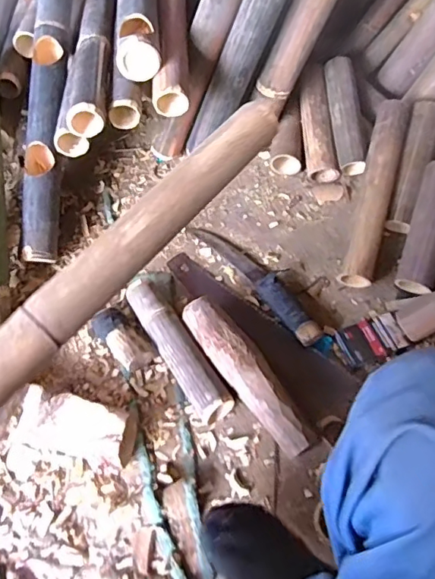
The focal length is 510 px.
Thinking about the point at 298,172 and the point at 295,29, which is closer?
the point at 295,29

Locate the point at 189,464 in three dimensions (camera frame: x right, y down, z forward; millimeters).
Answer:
(-43, 233, 765)

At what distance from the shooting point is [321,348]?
0.840m

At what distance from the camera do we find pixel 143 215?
47.1 cm

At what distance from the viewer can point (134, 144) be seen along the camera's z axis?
3.531 feet

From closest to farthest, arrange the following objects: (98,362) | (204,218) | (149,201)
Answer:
(149,201) < (98,362) < (204,218)

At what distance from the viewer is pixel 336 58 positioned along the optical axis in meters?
1.008

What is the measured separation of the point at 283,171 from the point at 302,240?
0.163 meters

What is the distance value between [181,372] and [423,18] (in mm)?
840

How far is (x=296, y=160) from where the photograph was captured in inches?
39.65

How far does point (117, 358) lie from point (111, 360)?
0.066 feet

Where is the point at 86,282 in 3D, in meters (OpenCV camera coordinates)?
(-0.116, -0.007, 0.453)

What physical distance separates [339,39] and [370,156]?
305mm

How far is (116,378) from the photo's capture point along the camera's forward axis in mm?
813

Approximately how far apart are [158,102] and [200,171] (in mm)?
366

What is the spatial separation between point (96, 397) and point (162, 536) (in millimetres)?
203

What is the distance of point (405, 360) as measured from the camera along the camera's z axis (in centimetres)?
31.4

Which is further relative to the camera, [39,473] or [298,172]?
[298,172]

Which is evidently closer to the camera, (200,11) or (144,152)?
(200,11)

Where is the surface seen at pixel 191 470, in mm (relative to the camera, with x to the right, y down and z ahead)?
(-40, 241, 762)

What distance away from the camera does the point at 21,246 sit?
87.7 centimetres

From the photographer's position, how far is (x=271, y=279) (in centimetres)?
87.1

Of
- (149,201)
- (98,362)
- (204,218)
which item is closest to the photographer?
(149,201)
